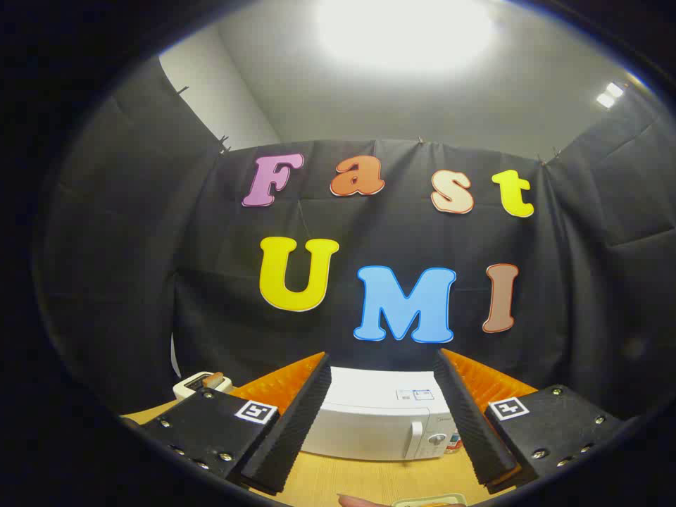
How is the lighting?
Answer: A bright ceiling light is overexposed at the top, while the corners of the image are black.
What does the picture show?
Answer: A fisheye view past two gripper fingers shows a white appliance on a wooden-looking surface, with colourful letters spelling "Fast UMI" on a black cloth behind it.
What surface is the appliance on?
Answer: A light wooden-looking tabletop
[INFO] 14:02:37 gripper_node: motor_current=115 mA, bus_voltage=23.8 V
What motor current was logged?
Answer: The logged motor current was 115 mA.
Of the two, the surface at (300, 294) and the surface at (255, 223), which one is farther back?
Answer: The surface at (255, 223)
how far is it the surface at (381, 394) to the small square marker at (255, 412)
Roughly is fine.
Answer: 468 millimeters
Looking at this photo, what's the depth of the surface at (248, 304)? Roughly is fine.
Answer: 765 millimeters
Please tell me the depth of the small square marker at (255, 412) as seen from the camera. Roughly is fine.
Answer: 67 millimeters
